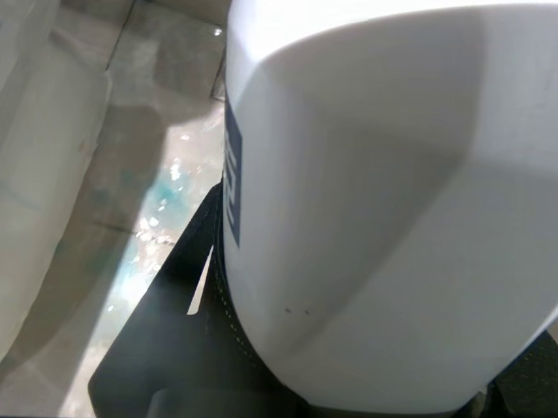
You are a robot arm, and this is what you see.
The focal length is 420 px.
<question>Is the gap between the camera and the surface at column 86, row 53 smaller than 1 meter? Answer in JSON.</question>
<answer>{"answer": true}</answer>
<question>Is the gap between the camera and the surface at column 86, row 370 smaller than 1 meter? Answer in JSON.</question>
<answer>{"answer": true}</answer>
<question>Is the gap between the camera and the surface at column 41, row 120 smaller than 0.63 meters? Answer in JSON.</question>
<answer>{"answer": true}</answer>
